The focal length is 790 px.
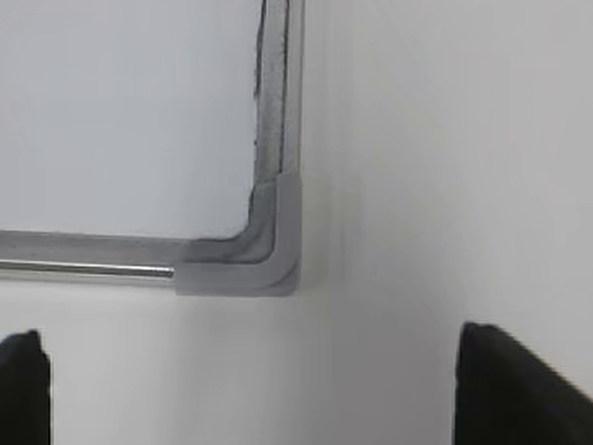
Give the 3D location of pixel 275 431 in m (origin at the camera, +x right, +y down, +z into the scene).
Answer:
(-0.008, 0.076, 0.292)

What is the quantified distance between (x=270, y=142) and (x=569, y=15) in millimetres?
142

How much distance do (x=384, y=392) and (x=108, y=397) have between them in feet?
0.336

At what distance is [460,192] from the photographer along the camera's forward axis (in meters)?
0.323

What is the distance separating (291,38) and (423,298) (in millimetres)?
119

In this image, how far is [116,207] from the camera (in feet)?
1.003

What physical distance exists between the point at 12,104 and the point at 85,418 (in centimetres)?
12.8

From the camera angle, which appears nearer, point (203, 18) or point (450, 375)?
point (450, 375)

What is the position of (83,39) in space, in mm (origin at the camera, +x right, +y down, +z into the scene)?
(-88, -76, 327)

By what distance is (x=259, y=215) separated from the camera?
11.98 inches

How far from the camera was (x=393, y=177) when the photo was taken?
32.3 cm

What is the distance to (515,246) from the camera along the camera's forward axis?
1.041 ft

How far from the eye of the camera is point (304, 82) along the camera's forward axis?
1.094 feet

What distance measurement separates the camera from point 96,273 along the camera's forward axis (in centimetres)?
29.6

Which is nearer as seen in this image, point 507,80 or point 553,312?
point 553,312

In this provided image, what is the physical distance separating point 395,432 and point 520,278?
77 millimetres

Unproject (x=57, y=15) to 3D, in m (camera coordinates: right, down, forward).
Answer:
(-0.100, -0.087, 0.330)

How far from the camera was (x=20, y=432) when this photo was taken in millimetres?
102

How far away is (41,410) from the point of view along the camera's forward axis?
0.367ft

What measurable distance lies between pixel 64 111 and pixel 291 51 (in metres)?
0.096

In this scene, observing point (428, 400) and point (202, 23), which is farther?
point (202, 23)
